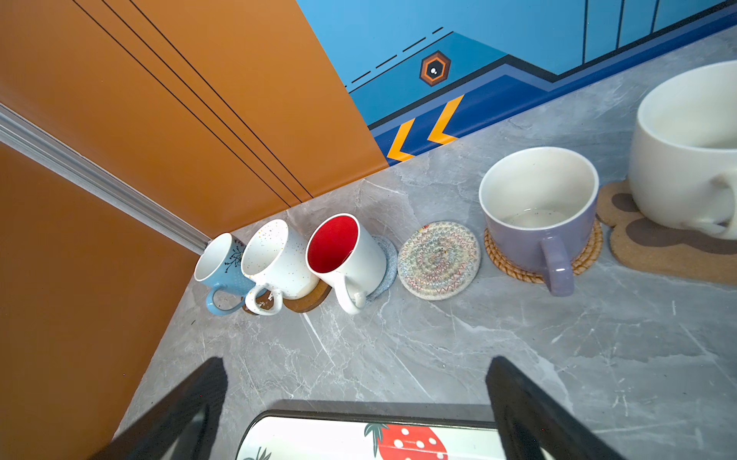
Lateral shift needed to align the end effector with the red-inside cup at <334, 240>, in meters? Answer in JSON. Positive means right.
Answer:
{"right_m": -0.032}
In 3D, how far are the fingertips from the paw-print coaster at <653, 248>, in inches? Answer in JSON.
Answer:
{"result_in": 11.6}
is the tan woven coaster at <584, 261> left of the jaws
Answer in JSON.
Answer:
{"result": false}
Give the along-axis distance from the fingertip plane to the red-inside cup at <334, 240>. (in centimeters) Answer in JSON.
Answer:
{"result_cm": 25.3}
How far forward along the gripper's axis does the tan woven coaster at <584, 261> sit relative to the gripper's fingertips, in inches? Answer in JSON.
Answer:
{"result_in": 5.7}
